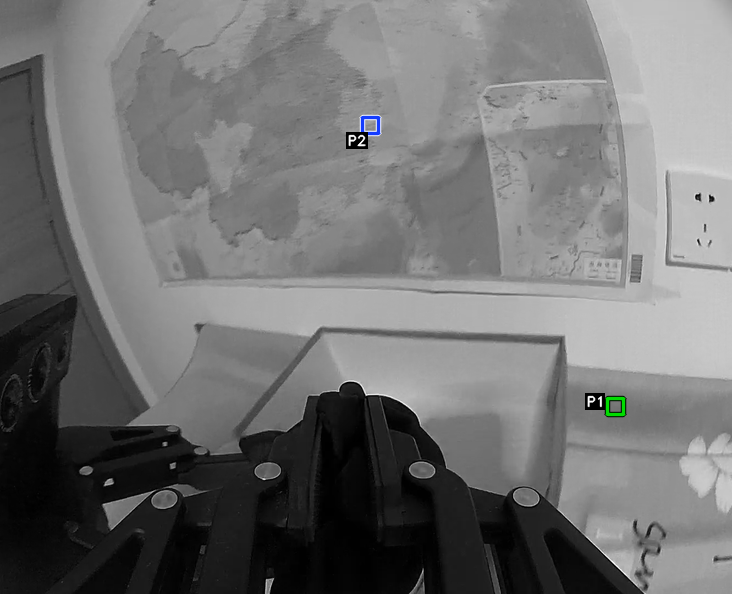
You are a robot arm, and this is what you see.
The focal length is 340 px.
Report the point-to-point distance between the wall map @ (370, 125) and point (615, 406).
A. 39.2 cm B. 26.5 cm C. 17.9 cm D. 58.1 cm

A. 39.2 cm

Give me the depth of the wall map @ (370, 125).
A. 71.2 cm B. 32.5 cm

B. 32.5 cm

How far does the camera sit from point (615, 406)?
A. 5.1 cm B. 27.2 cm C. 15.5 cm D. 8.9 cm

B. 27.2 cm

